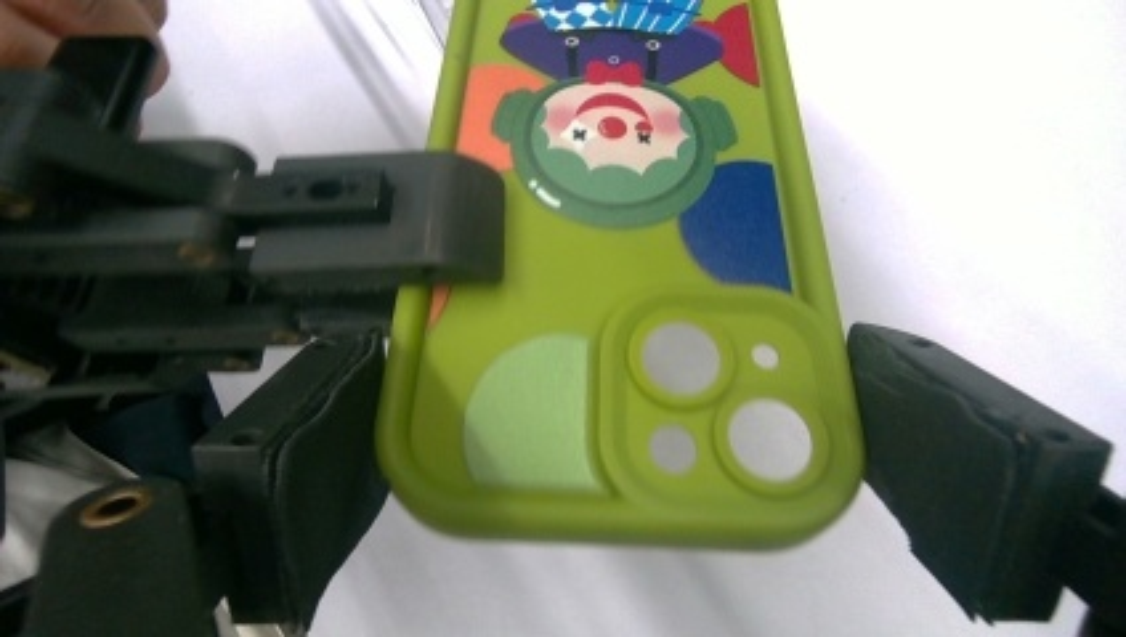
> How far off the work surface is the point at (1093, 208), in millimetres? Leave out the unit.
0
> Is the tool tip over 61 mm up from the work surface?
Yes
